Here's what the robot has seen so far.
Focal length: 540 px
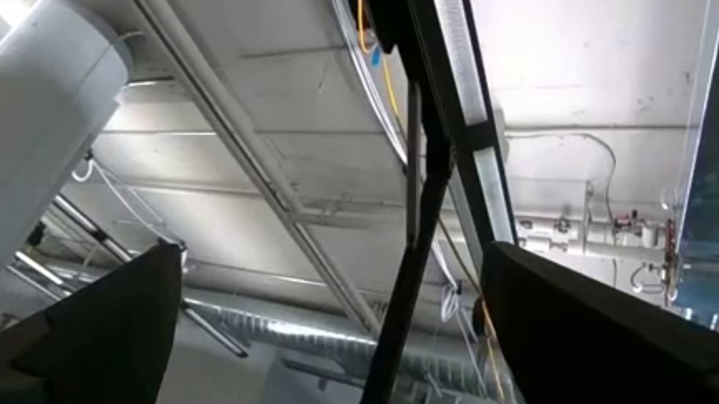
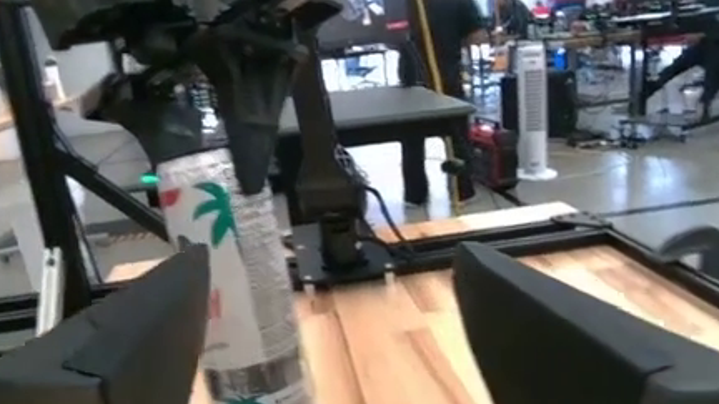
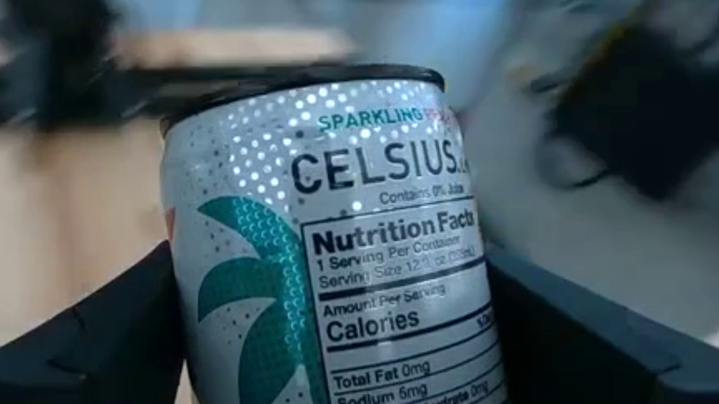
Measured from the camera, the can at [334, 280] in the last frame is 0.08 m away.
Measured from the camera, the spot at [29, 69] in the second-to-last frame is 0.58 m away.
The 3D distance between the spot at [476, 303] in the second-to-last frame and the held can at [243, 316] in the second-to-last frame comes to 0.19 m.
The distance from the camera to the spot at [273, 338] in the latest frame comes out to 0.08 m.
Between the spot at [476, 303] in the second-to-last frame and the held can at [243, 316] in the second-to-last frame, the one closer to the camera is the spot at [476, 303] in the second-to-last frame.
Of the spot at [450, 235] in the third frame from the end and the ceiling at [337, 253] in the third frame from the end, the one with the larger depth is the ceiling at [337, 253] in the third frame from the end.
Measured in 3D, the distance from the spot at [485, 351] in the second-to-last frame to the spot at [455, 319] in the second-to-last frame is 0.55 m.
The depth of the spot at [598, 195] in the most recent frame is 2.34 m.
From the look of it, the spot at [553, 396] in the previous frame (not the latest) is 0.08 m from the camera.
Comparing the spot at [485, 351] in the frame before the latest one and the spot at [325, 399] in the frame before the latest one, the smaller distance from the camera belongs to the spot at [485, 351] in the frame before the latest one.
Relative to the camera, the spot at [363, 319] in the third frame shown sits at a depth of 0.08 m.
